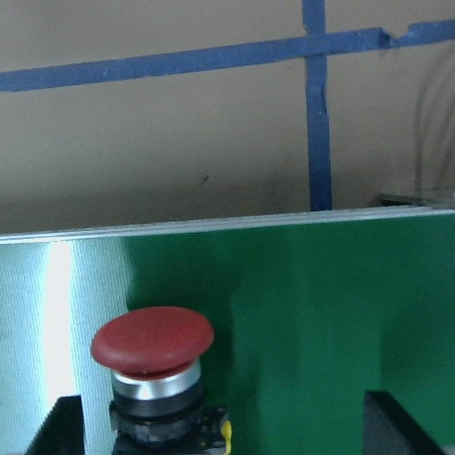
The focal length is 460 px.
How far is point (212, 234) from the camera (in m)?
0.16
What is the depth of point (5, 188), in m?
0.24
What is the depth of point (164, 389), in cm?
13.9
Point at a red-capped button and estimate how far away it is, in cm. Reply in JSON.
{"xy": [148, 342], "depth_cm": 14.1}
